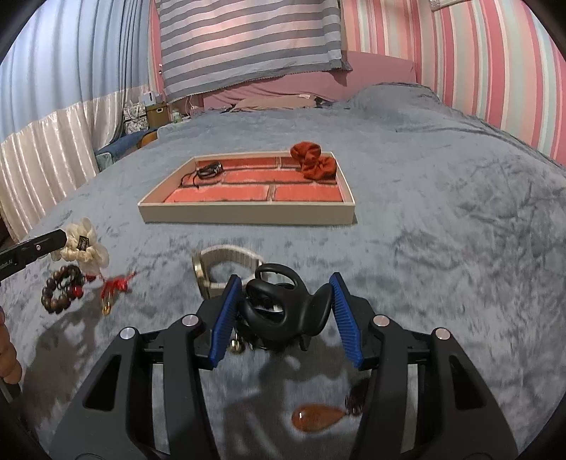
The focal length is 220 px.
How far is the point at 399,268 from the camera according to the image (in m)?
0.219

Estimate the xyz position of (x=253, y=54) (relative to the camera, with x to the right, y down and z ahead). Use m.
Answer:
(-0.253, -1.482, 1.462)

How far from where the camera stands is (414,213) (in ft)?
0.960

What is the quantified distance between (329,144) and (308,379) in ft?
2.056

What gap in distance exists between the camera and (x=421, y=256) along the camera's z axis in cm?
22.8

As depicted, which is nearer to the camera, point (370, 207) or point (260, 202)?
point (260, 202)

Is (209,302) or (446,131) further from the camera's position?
(446,131)

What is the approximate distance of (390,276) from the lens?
0.211 meters

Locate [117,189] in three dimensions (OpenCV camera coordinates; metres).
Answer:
(-0.454, -0.098, 0.468)

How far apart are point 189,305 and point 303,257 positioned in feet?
0.443

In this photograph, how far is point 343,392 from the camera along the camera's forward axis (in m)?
0.128

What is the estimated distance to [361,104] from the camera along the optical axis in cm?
129.3

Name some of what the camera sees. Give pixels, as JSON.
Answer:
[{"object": "red knotted cord", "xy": [115, 286]}, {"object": "amber drop pendant", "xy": [316, 417]}]

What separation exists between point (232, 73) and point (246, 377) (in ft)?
6.862

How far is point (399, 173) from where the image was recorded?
41.6 cm

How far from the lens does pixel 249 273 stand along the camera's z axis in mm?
233

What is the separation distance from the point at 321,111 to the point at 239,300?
1.418 meters
